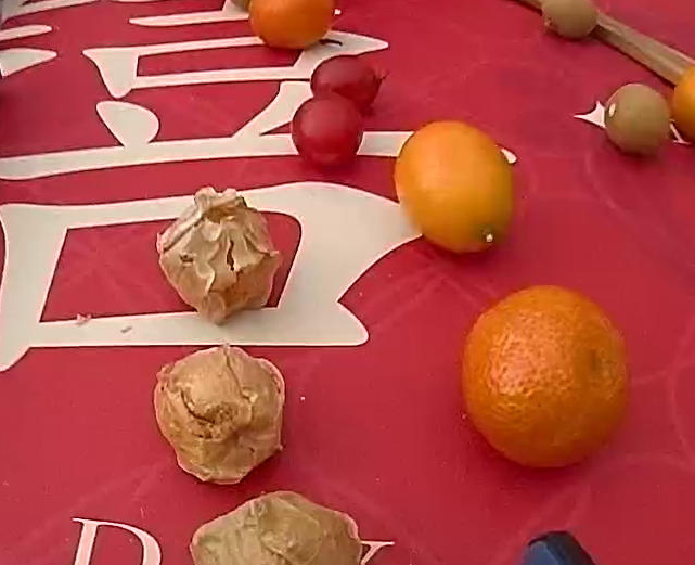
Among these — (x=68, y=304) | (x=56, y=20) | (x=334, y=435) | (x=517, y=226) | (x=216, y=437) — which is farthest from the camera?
(x=56, y=20)

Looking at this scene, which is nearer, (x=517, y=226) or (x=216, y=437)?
(x=216, y=437)

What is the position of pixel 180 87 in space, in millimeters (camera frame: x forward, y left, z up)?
(250, 64, 78)

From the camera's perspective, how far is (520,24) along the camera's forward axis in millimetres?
310

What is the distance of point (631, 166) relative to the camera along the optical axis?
0.23 metres

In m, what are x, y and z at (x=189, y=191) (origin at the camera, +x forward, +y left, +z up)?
(0.203, 0.049, 0.029)

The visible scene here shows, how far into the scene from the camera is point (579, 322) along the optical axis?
0.13 metres

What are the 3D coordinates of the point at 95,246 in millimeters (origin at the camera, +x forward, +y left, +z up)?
(185, 73, 11)

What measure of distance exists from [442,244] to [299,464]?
0.07 m

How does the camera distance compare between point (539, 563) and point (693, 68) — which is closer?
point (539, 563)

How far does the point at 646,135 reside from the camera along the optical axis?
0.714 feet

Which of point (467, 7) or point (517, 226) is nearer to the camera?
point (517, 226)

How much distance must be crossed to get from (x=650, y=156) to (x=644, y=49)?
0.09 m

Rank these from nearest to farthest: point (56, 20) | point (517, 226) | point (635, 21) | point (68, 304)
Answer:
point (68, 304), point (517, 226), point (56, 20), point (635, 21)

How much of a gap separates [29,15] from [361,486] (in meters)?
0.32

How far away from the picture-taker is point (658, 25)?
0.34m

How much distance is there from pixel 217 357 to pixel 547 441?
0.223 ft

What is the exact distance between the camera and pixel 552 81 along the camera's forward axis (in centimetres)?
26.9

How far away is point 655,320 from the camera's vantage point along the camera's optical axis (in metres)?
0.18

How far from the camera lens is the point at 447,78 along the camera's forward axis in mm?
263

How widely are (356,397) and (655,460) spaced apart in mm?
75

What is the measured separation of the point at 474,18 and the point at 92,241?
0.22 metres

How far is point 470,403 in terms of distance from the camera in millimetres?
132
